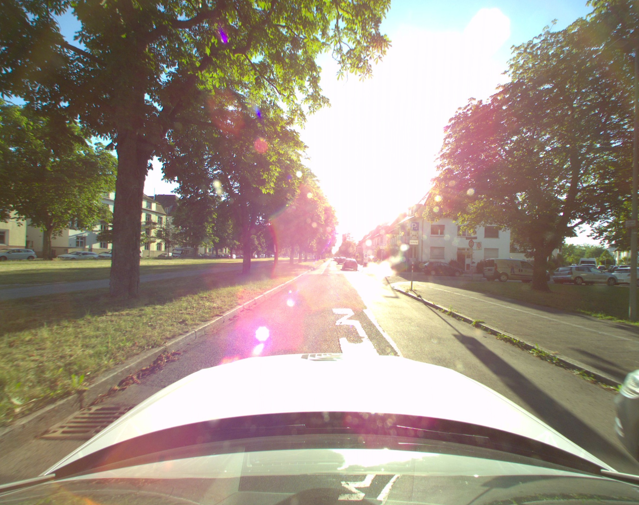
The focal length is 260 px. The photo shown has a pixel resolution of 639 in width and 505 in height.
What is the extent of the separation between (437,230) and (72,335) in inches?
1496

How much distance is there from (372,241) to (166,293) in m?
71.8

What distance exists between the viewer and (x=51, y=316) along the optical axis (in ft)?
17.0

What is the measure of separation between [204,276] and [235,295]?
701cm

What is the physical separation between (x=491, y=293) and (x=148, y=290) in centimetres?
1363

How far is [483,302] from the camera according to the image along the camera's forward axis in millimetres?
9296

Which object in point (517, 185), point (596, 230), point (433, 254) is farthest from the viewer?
point (433, 254)

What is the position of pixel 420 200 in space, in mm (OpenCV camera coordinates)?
(15316, -7775, 38792)

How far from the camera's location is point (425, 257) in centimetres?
3219

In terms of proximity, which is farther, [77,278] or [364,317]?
[77,278]

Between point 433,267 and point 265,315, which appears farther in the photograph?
point 433,267

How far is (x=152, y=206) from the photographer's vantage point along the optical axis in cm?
6169

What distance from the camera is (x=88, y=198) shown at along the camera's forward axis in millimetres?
25192

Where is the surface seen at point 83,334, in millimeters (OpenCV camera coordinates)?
(-3989, 1365, 4309)

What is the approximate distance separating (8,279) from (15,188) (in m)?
24.1

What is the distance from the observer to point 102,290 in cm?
851

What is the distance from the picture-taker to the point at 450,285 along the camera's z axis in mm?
14937

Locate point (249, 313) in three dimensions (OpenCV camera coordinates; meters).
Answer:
(-2.00, 1.72, 7.34)

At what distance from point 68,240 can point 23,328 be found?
173ft

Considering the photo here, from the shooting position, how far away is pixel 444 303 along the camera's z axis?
8.99m

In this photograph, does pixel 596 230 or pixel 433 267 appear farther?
pixel 433 267

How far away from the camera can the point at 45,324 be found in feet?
15.5

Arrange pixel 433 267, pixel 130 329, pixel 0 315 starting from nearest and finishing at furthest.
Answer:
pixel 130 329, pixel 0 315, pixel 433 267
